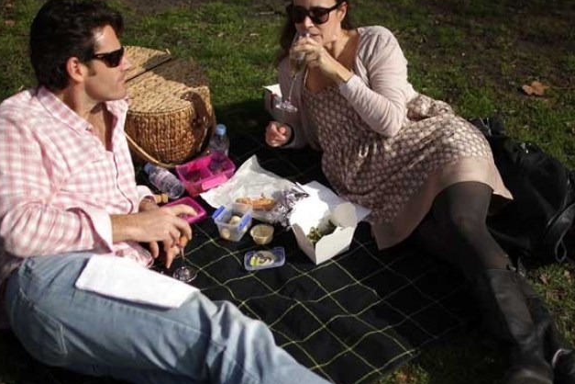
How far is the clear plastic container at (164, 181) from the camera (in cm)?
499.2
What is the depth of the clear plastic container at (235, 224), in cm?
467.6
